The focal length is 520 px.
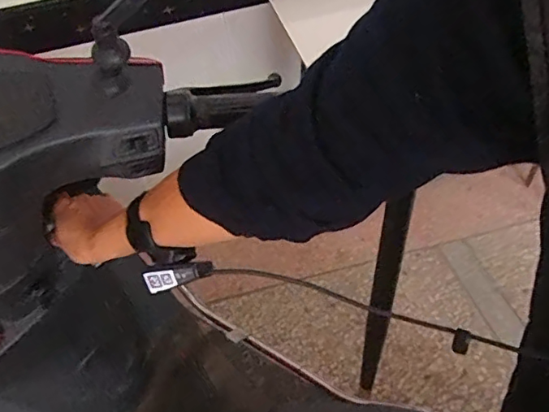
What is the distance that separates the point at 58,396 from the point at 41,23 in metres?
0.756

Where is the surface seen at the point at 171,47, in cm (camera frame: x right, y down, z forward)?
(-23.1, -35.6, 116.2)

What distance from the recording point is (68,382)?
94.0 cm

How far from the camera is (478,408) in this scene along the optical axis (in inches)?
47.23

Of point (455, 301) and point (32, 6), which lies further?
point (455, 301)

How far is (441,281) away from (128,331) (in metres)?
0.869

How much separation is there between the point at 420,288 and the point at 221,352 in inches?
26.16

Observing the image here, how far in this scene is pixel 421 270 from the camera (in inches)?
58.47

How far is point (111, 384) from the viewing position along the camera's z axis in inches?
38.17

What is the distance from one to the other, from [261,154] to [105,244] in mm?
271

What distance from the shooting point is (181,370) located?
101.8cm

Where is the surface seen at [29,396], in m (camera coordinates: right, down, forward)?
(-0.427, 0.332, 0.901)

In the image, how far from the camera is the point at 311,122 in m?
0.328

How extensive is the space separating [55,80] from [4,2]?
35.76 inches

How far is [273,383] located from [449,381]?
1.679 feet

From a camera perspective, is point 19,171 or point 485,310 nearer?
point 19,171

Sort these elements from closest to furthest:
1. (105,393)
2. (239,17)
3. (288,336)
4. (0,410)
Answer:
(0,410) → (105,393) → (239,17) → (288,336)

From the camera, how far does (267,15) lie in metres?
1.207

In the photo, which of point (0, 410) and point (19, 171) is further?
point (0, 410)

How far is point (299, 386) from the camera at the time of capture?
954 millimetres

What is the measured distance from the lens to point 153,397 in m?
0.985

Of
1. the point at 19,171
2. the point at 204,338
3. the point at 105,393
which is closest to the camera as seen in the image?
the point at 19,171

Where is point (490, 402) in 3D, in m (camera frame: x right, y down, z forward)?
(0.481, 0.439, 1.199)
